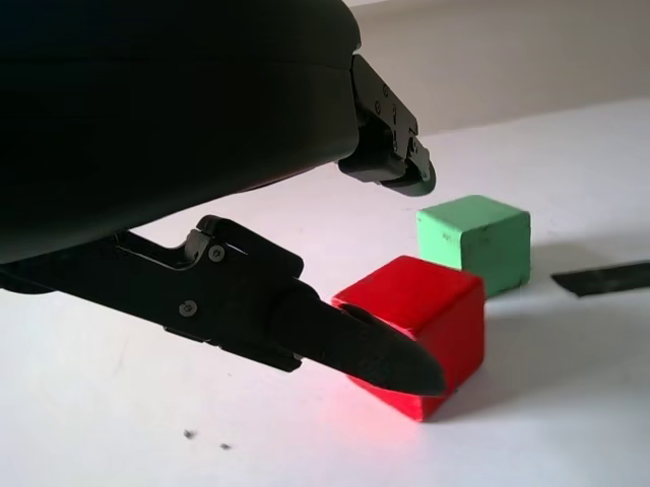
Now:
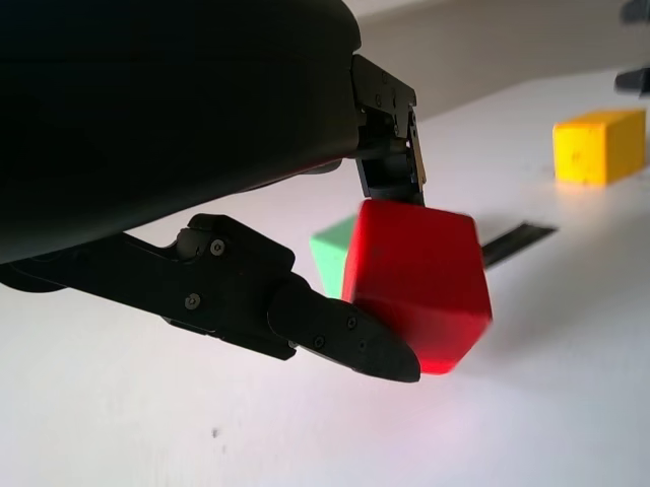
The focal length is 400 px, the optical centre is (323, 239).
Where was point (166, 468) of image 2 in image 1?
[230, 375]
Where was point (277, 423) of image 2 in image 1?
[324, 373]
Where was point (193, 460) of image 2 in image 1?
[251, 376]
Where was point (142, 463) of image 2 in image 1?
[215, 365]
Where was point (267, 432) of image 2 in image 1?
[313, 377]
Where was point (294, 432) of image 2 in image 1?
[334, 385]
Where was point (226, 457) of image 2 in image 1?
[275, 384]
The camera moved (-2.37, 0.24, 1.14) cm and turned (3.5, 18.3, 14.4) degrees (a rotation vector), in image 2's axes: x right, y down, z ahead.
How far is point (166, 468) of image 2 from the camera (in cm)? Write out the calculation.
Same point in image 1: (230, 375)
Lens distortion: small
Without the rotation = (230, 375) rotated by (-3.5, -18.3, -14.4) degrees = (125, 461)
Shift in x = 125 - 166 = -41 px
Pixels from centre = 125 - 323 = -198 px
Depth = (focal length · move right - pixels from centre · move ahead) / shift = (400 · (-2.37) - (-198) · 1.14) / (-41) = (-948 - (-225.72)) / (-41) = -722.28 / (-41) = 17.6 cm
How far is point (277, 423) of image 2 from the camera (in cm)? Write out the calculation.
Same point in image 1: (324, 373)
Lens distortion: small
Without the rotation = (324, 373) rotated by (-3.5, -18.3, -14.4) degrees = (231, 418)
Shift in x = 231 - 277 = -46 px
Pixels from centre = 231 - 323 = -92 px
Depth = (focal length · move right - pixels from centre · move ahead) / shift = (400 · (-2.37) - (-92) · 1.14) / (-46) = (-948 - (-104.88)) / (-46) = -843.12 / (-46) = 18.3 cm
